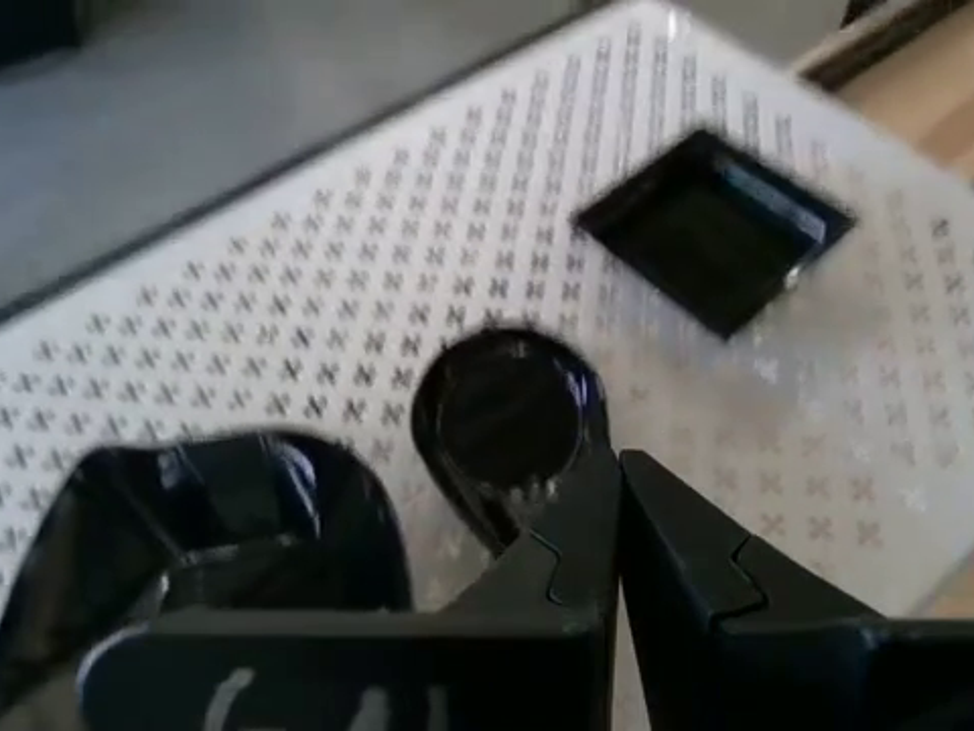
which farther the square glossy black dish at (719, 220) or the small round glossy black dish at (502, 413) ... the square glossy black dish
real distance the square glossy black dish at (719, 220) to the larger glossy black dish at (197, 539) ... 169 millimetres
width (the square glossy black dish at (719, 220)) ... 59 millimetres
